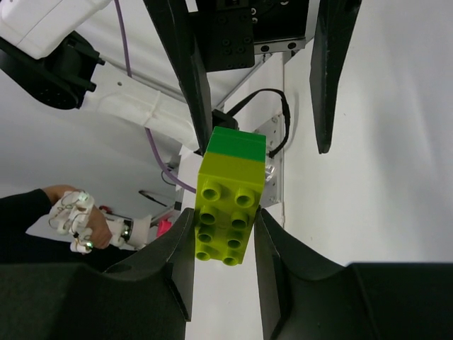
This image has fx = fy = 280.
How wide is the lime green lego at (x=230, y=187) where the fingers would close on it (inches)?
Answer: 1.2
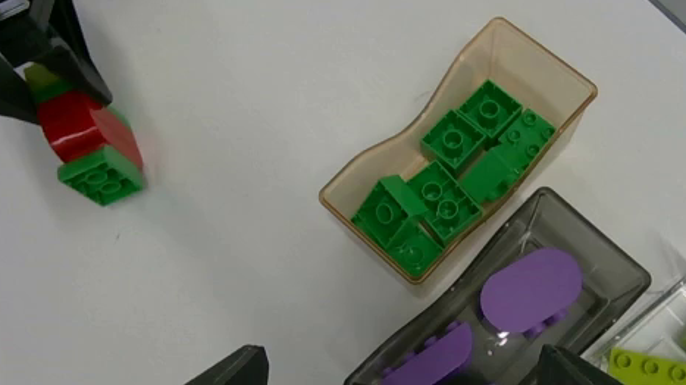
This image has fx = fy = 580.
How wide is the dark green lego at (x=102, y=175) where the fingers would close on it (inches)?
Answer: 1.5
